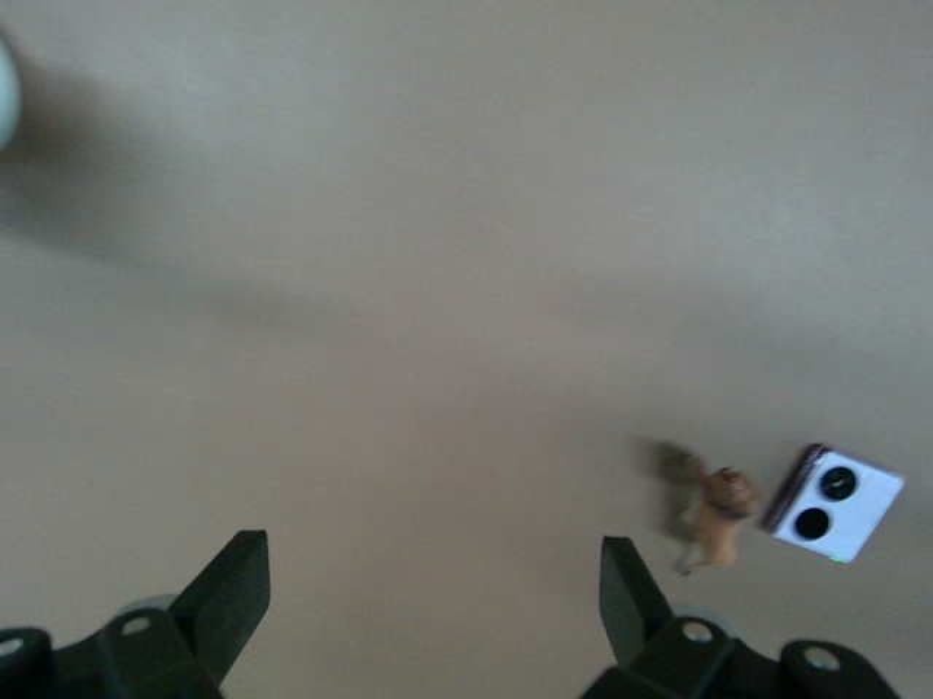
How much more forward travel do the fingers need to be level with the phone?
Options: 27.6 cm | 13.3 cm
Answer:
27.6 cm
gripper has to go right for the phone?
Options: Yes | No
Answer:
Yes
